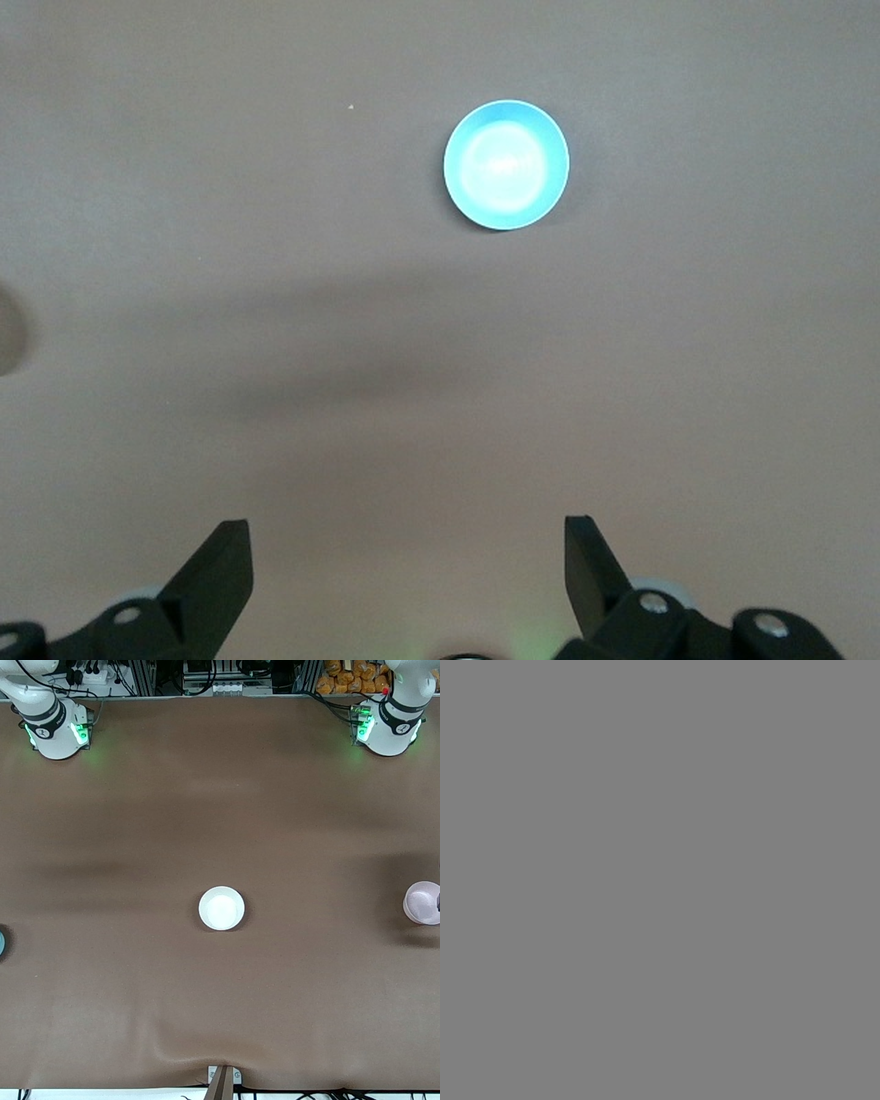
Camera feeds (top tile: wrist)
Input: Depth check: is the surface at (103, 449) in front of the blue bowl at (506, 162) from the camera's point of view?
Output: No
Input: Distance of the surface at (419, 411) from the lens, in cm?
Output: The camera is 61.2cm from the surface at (419, 411).
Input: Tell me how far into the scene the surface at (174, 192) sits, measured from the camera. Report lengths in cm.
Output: Roughly 56.4cm from the viewpoint.
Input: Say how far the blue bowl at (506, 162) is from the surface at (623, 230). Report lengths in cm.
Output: Around 14.2cm.
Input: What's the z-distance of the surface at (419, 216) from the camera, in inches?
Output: That's 22.1in.
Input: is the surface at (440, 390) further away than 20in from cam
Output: Yes
